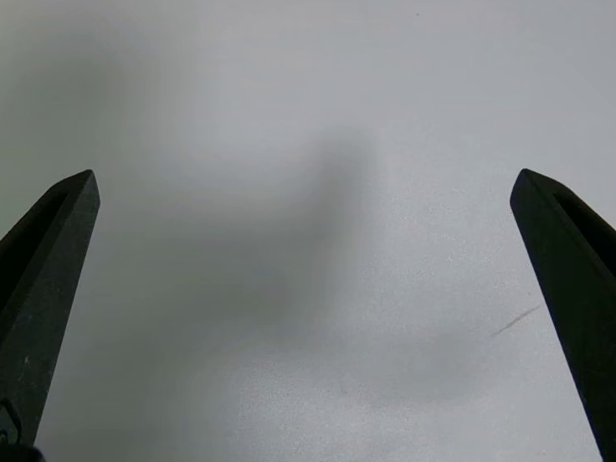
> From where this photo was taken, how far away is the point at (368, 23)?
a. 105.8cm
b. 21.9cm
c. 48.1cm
b
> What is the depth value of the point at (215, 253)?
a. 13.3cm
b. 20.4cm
b
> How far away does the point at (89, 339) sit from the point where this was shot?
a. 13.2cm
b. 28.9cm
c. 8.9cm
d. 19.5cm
d
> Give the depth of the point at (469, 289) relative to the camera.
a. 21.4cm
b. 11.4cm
a
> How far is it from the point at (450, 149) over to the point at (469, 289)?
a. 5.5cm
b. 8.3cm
a
